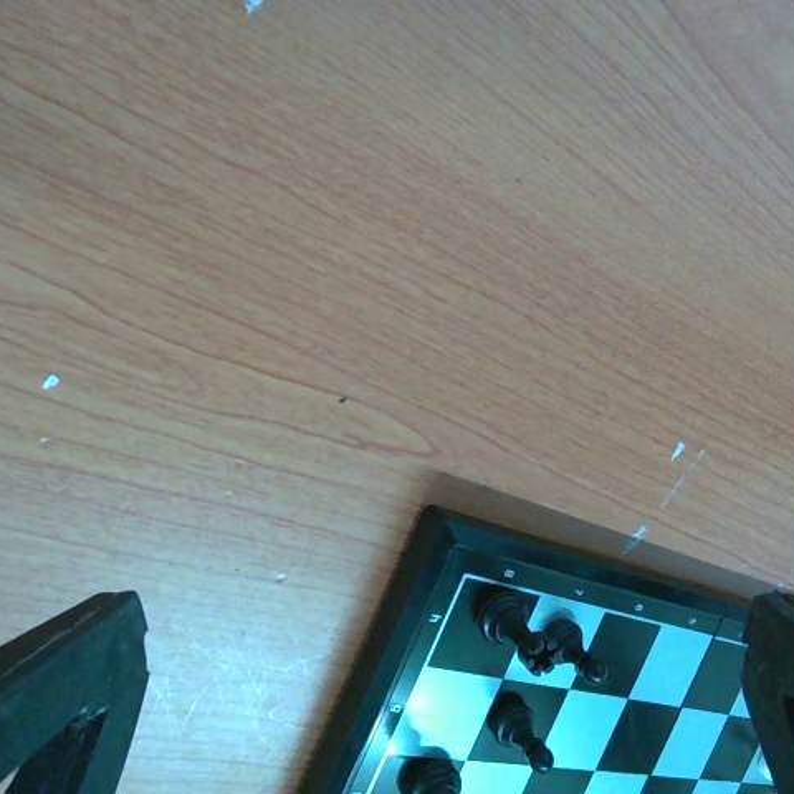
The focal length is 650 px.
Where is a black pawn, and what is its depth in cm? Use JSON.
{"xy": [510, 715], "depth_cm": 22.0}
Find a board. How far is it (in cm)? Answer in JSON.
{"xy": [665, 727], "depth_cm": 26.3}
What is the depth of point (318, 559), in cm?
19.9
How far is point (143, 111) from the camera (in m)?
0.15
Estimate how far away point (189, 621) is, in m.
0.19
